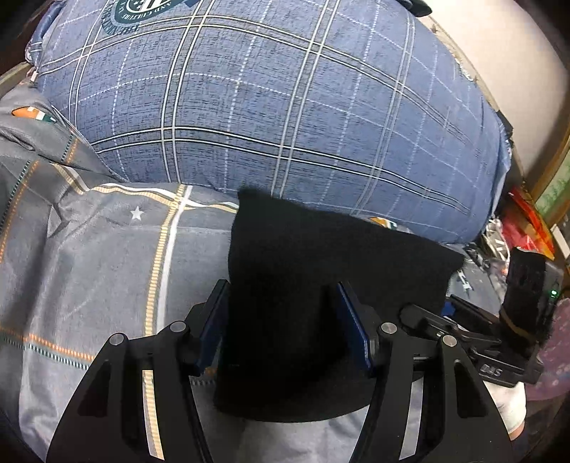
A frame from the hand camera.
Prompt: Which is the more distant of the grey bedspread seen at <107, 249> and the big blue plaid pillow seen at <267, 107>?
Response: the big blue plaid pillow

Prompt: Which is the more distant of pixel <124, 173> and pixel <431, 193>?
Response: pixel <431, 193>

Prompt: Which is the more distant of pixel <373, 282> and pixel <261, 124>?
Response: pixel <261, 124>

